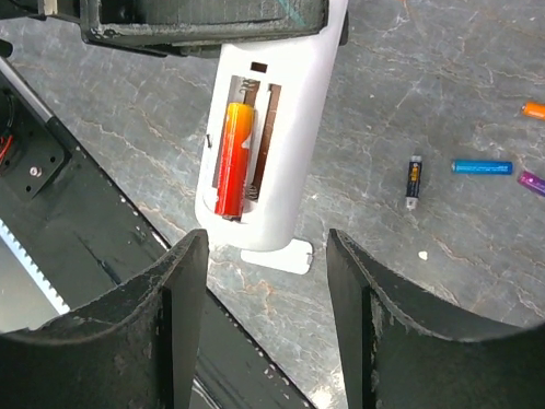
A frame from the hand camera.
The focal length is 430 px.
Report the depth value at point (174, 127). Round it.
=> About 16 in
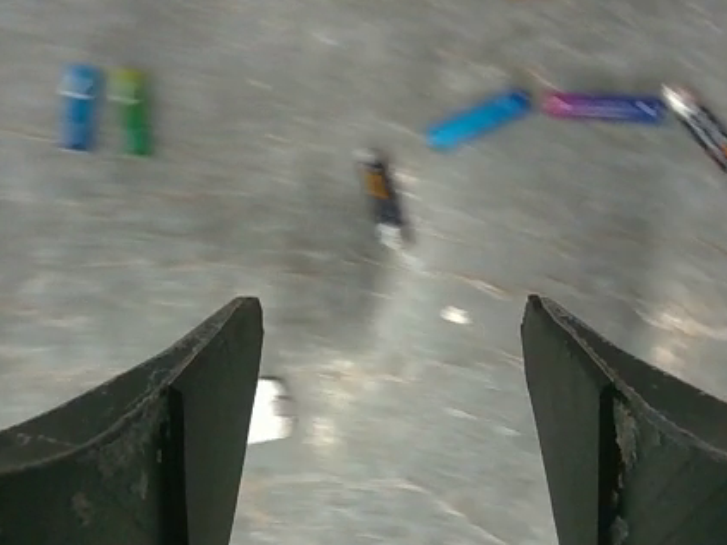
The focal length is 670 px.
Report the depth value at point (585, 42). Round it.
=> About 10 in
